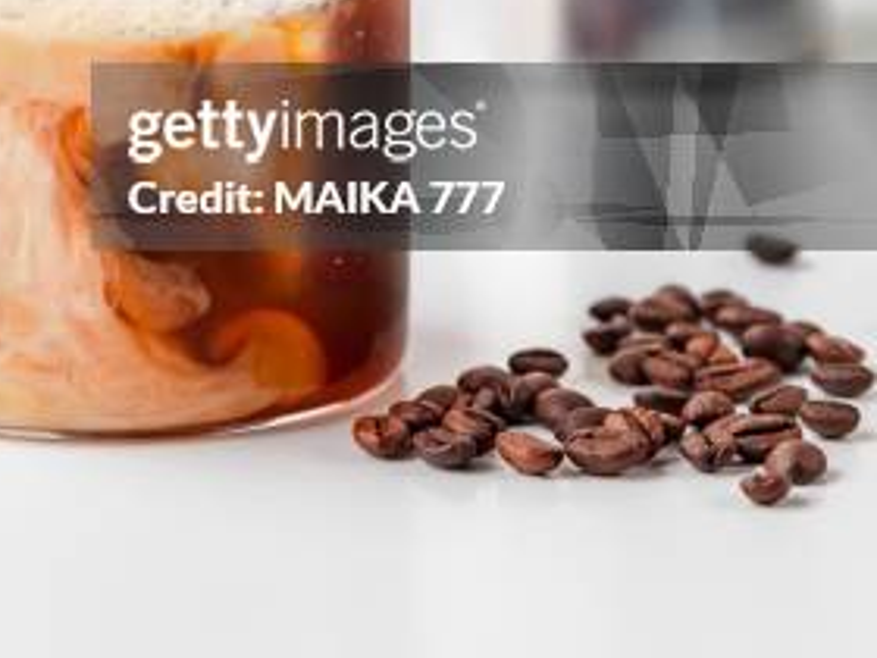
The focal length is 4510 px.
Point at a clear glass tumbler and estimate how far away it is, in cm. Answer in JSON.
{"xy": [20, 92], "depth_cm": 63.1}
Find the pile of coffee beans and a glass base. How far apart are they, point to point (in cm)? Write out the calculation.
Pile of coffee beans: pixel (674, 396), depth ≈ 65.7 cm
Glass base: pixel (158, 437), depth ≈ 64.4 cm
Offset across the image ≈ 7.5 cm
Depth offset = 65.7 - 64.4 = 1.3 cm
Distance = √(offset across the image² + depth offset²) = √(7.5² + 1.3²) = 7.6 cm
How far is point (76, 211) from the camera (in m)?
0.628
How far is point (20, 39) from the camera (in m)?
0.631
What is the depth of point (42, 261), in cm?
63.0
